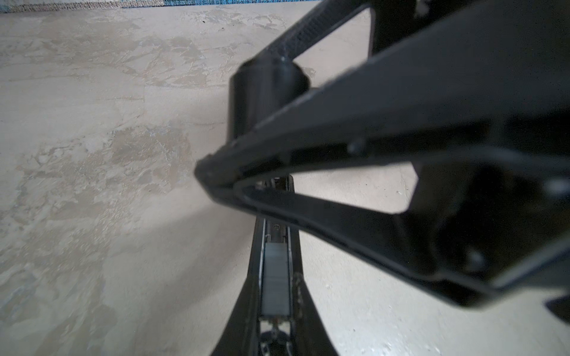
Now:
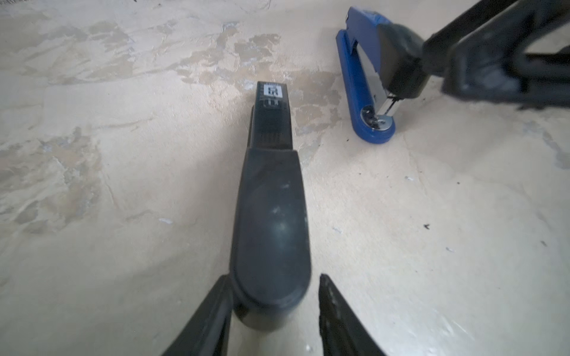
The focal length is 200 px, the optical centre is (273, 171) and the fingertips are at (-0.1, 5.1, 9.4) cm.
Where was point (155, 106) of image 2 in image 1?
[225, 113]
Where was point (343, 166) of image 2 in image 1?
[355, 178]
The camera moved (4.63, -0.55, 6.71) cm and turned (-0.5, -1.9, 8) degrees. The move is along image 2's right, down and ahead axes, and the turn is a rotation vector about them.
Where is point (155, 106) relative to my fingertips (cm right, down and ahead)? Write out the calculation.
Match in image 1: (225, 113)
Lens distortion: small
With the camera's turn undone = (225, 113) rotated by (0.5, 1.9, -8) degrees = (224, 118)
Disparity in x = 224 − 155 = 69 px
Pixels from centre = 224 − 273 = -49 px
Depth = (focal length × move right − pixels from centre × move ahead) ÷ disparity = (200 × 4.63 − (-49) × 6.71) ÷ 69 = (926 − (-328.79)) ÷ 69 = 1254.79 ÷ 69 = 18.2 cm
Right of the camera ≈ -10.7 cm
Down from the camera ≈ -5.6 cm
From the fingertips = (right, down, depth) − fingertips = (-10.7, -5.6, 18.2) − (-0.1, 5.1, 9.4) = (-10.6, -10.7, 8.8) cm
Between the fingers? no
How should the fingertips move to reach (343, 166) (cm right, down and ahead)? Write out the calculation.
Match in image 1: (355, 178)
Lens distortion: small
With the camera's turn undone = (355, 178) rotated by (0.5, 1.9, -8) degrees = (363, 164)
Disparity in x = 363 − 343 = 20 px
Pixels from centre = 363 − 273 = 90 px
Depth = (focal length × move right − pixels from centre × move ahead) ÷ disparity = (200 × 4.63 − 90 × 6.71) ÷ 20 = (926 − 603.9) ÷ 20 = 322.1 ÷ 20 = 16.1 cm
Right of the camera = (x − centre x) × depth ÷ focal length = (343 − 273) × 16.1 ÷ 200 = 5.6 cm
Down from the camera = (y − centre y) × depth ÷ focal length = (166 − 171) × 16.1 ÷ 200 = -0.4 cm
From the fingertips = (right, down, depth) − fingertips = (5.6, -0.4, 16.1) − (-0.1, 5.1, 9.4) = (5.7, -5.5, 6.7) cm
Between the fingers? no
